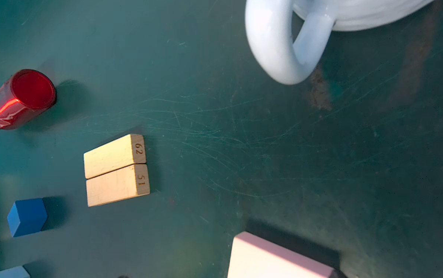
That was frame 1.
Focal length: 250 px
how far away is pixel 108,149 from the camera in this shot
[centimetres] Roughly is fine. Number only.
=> 23
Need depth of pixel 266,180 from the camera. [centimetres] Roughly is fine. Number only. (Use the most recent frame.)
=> 16
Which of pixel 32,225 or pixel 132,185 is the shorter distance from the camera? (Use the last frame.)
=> pixel 132,185
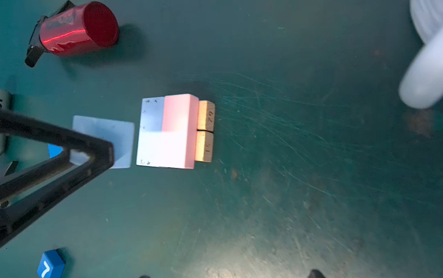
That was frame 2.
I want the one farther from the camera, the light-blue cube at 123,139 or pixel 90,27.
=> pixel 90,27
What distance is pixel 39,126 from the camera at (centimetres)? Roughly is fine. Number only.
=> 14
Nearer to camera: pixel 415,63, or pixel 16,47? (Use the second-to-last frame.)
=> pixel 415,63
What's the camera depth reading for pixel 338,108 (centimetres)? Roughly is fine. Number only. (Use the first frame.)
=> 14
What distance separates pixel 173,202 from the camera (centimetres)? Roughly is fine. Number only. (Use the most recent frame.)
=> 25
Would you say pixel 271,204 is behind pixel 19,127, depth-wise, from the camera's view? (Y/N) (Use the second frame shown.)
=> Y
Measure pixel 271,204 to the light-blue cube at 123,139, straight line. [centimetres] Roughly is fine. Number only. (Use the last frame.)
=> 12
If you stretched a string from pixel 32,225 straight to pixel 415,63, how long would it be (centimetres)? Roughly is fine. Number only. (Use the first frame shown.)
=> 40
